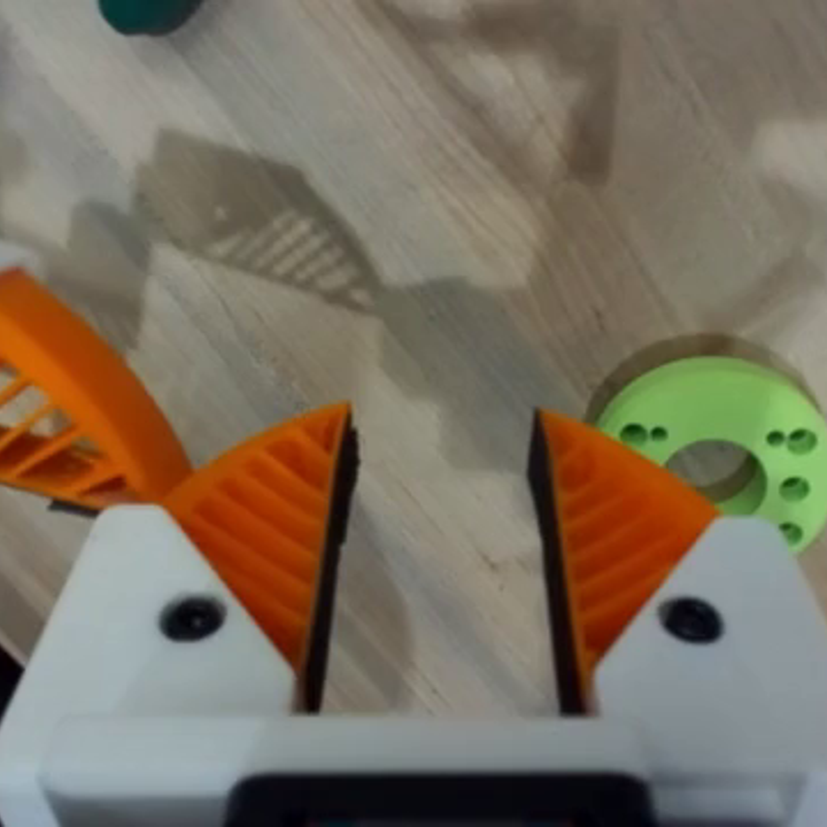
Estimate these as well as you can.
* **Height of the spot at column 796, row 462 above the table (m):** 0.020
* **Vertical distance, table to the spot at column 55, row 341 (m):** 0.170
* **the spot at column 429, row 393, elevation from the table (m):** 0.000
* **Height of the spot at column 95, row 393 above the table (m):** 0.170
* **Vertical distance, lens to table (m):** 0.306
